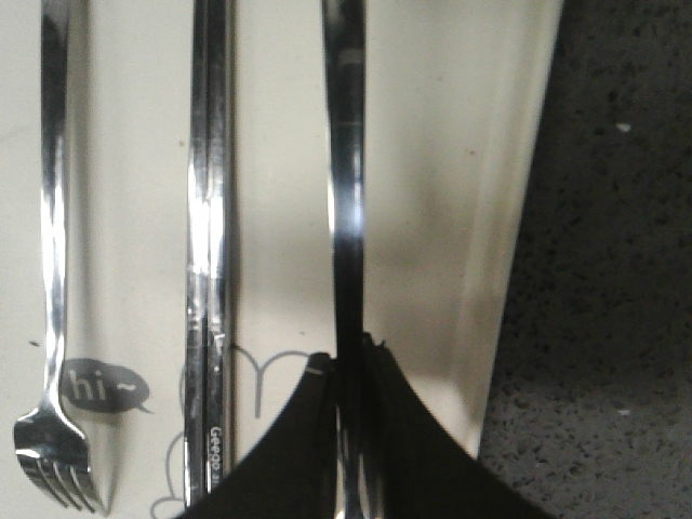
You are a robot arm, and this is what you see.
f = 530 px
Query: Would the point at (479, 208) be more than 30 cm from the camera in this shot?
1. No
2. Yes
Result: 1. No
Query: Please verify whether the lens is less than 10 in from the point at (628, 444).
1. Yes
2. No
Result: 1. Yes
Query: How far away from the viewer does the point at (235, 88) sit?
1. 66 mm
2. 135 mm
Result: 2. 135 mm
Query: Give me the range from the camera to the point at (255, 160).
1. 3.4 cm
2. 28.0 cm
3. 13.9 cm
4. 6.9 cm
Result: 3. 13.9 cm
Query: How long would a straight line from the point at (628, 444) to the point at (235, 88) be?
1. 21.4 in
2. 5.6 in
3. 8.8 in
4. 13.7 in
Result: 2. 5.6 in
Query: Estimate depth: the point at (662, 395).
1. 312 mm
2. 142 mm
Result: 2. 142 mm
